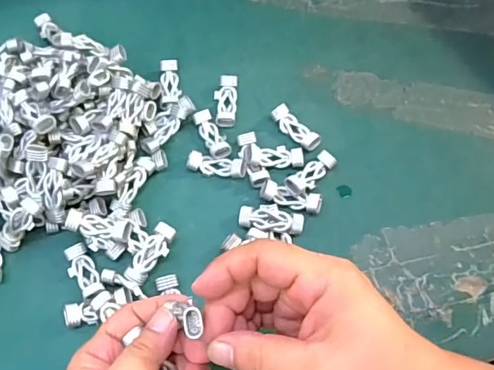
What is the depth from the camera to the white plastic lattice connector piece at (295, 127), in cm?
37.9
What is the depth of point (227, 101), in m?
0.384
